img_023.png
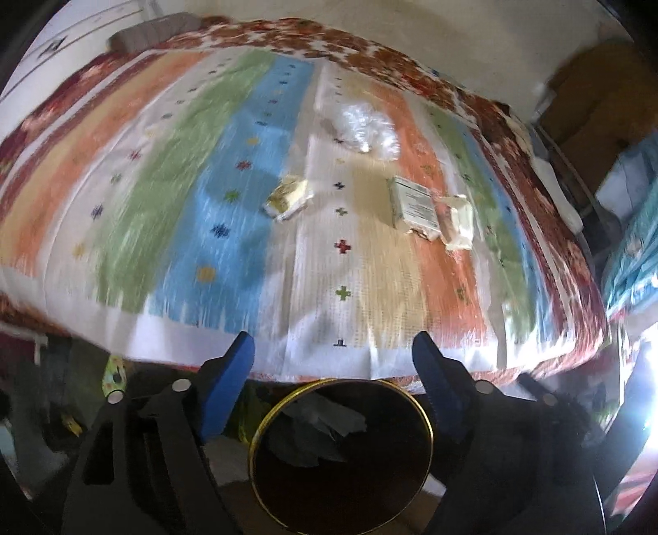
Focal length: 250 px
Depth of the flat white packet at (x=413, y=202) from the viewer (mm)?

Close to 360mm.

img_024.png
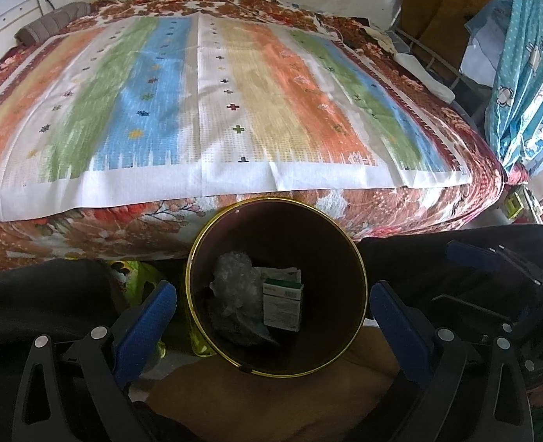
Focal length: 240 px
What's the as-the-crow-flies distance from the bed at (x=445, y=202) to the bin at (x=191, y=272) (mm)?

approx 586mm

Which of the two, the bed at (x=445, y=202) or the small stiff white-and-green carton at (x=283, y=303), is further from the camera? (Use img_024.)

Looks like the bed.

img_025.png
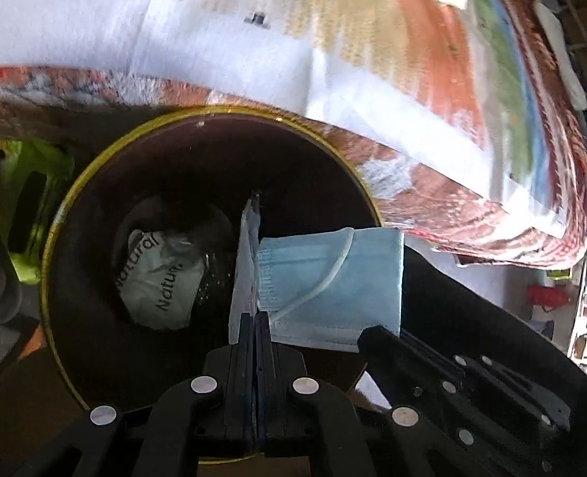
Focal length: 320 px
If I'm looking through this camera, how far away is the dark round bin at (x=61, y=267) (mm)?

It's roughly 145mm from the lens.

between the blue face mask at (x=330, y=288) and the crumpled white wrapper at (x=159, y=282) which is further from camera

The crumpled white wrapper, it's more distant.

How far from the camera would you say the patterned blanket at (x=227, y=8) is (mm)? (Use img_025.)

The patterned blanket at (x=227, y=8) sits about 127mm away.

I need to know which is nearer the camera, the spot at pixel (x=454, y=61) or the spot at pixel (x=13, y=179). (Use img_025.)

The spot at pixel (x=454, y=61) is in front.

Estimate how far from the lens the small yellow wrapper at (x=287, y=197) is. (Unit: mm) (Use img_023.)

About 279mm.

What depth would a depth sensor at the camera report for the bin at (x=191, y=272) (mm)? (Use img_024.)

Maybe 267mm.

